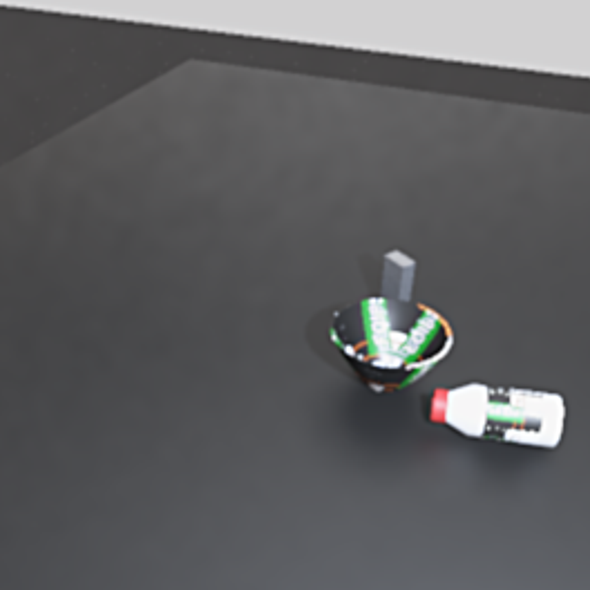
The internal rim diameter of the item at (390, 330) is 115 mm.
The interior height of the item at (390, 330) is 57 mm.
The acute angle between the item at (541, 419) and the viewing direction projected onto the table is 82°.
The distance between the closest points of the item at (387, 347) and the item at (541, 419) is 20 mm.
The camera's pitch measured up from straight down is 57°.
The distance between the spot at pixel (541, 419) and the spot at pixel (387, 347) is 183 mm.
